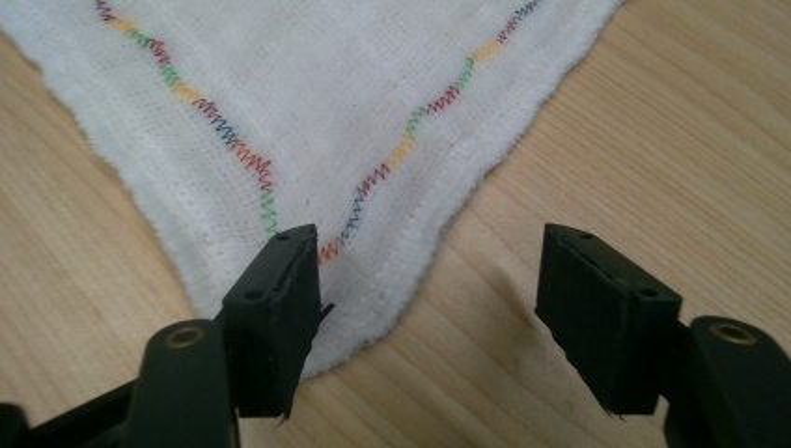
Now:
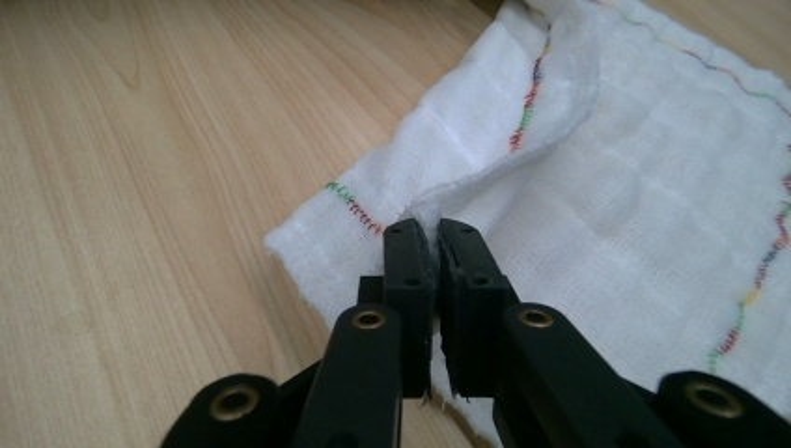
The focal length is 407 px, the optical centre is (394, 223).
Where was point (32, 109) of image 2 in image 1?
out of view
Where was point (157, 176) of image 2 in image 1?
out of view
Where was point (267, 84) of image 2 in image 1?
out of view
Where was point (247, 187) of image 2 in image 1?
out of view
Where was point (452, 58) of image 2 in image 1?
out of view
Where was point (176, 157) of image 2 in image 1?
out of view
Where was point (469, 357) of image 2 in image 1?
on the gripper
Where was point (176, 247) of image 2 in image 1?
out of view
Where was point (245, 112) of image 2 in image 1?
out of view
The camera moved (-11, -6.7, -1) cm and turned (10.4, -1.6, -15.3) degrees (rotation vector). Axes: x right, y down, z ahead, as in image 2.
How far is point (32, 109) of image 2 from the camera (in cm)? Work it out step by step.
In image 1: out of view, so can't triangulate
Depth: about 16.0 cm
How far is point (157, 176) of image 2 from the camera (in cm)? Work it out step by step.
In image 1: out of view, so can't triangulate
Depth: about 15.3 cm
